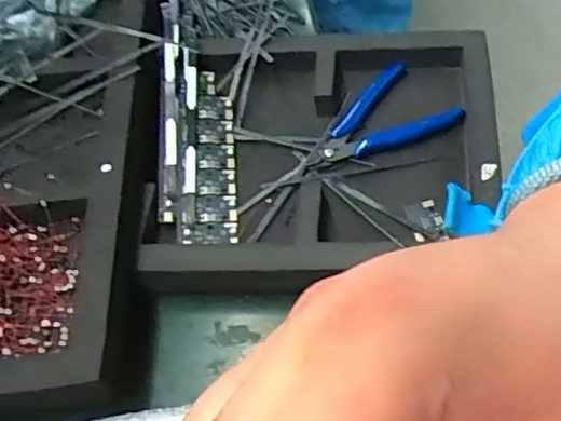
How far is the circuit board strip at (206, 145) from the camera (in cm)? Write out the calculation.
Opposite edges: (195, 52), (195, 245)
Physical size across the line of sight ≈ 13.7 cm
Apparent size = 245 − 52 = 193 px
Focal length ≈ 650 px
Depth = focal length × physical size / apparent size = 650 × 13.7 / 193 = 46.1 cm
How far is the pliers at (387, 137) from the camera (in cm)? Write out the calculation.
Opposite edges: (307, 167), (455, 107)
Physical size across the line of sight ≈ 11.7 cm
Apparent size = √((455 − 307)² + (167 − 107)²) = 160 px
Depth = focal length × physical size / apparent size = 650 × 11.7 / 160 = 47.5 cm
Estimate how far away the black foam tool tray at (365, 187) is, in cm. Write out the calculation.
Opposite edges: (145, 284), (484, 34)
Physical size across the line of sight ≈ 30.0 cm
Apparent size = √((484 − 145)² + (284 − 34)²) = 421 px
Depth = focal length × physical size / apparent size = 650 × 30.0 / 421 = 46.3 cm
